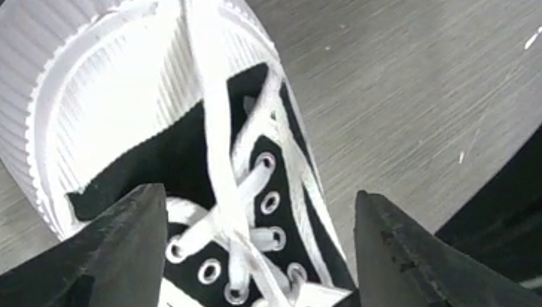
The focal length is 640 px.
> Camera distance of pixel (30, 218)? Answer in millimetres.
222
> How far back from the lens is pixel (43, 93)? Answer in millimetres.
161
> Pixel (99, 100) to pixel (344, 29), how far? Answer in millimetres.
142
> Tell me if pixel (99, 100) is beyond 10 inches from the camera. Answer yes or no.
no
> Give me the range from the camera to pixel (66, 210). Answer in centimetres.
18.5
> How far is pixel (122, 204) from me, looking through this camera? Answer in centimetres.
12.5
